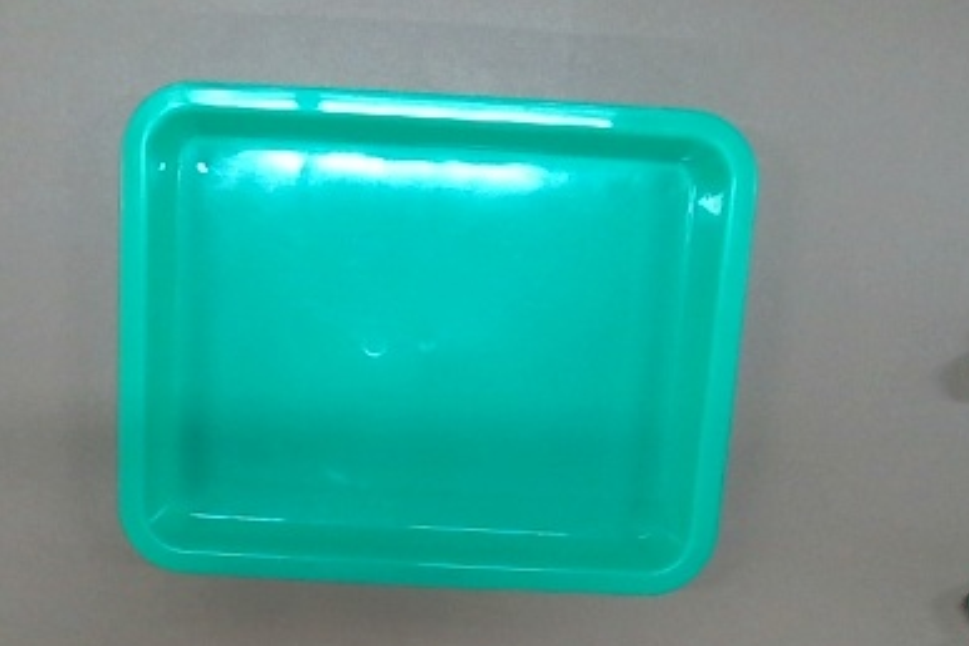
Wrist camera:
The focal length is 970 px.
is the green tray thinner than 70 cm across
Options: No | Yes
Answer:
Yes
